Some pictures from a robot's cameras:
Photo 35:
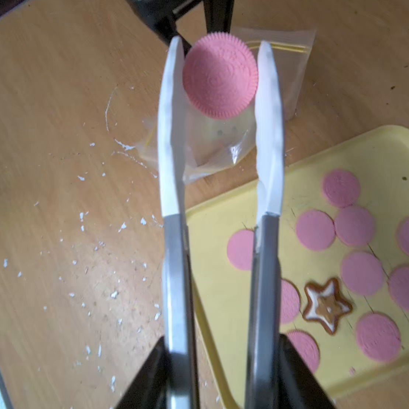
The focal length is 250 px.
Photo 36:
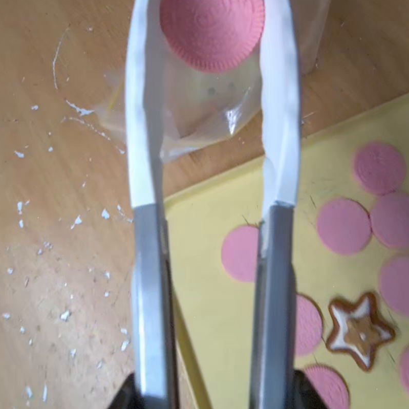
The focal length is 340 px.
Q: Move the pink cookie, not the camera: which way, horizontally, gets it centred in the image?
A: left
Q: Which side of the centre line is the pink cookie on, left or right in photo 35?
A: right
